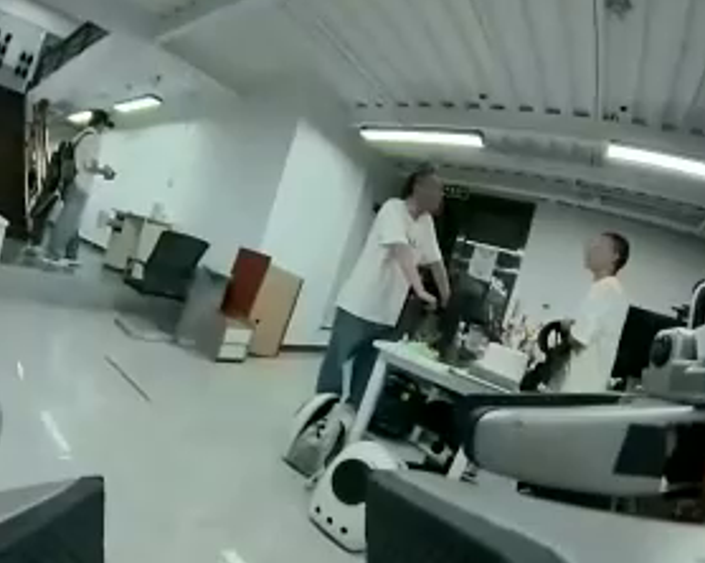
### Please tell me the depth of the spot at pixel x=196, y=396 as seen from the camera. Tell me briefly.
Looks like 2.23 m.

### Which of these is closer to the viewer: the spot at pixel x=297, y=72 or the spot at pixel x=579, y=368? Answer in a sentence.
The spot at pixel x=579, y=368 is the nearer one.

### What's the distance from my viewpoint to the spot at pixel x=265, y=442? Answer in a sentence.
Its depth is about 1.99 m.

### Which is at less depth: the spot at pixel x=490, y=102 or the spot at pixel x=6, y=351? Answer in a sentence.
The spot at pixel x=6, y=351 is nearer.

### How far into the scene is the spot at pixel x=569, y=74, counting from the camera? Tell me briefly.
Roughly 2.65 m.

